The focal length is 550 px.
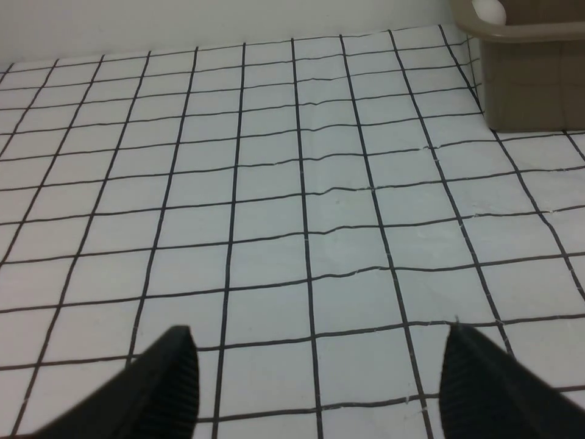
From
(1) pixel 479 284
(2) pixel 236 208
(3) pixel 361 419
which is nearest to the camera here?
(3) pixel 361 419

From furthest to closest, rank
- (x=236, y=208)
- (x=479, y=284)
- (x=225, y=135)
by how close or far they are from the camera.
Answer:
(x=225, y=135), (x=236, y=208), (x=479, y=284)

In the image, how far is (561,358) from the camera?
0.257 m

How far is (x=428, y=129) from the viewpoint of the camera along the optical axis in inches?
16.13

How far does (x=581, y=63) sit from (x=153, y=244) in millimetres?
278

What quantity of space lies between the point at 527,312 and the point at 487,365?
20.5cm

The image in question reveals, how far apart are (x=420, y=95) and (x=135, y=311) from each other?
281 mm

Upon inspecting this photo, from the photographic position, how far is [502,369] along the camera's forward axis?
0.093m

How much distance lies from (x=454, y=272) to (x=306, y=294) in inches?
3.29

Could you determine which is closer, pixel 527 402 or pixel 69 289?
pixel 527 402

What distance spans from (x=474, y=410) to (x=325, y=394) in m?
0.167

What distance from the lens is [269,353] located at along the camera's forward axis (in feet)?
0.907

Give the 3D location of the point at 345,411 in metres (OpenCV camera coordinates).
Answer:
(0.024, 0.088, 0.249)

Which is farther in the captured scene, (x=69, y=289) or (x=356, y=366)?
(x=69, y=289)

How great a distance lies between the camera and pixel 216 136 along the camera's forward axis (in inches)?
16.95

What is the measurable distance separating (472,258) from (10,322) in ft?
0.853

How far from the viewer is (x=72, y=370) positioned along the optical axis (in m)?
0.282

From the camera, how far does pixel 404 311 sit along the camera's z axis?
0.939ft

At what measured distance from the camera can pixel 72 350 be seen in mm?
291

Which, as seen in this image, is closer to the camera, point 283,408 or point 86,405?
point 86,405

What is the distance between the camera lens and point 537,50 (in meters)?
0.314

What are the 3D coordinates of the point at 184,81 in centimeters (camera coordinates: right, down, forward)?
(-9.7, -12.4, 50.1)

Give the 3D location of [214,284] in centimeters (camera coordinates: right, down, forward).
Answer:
(-4.4, 3.7, 31.5)
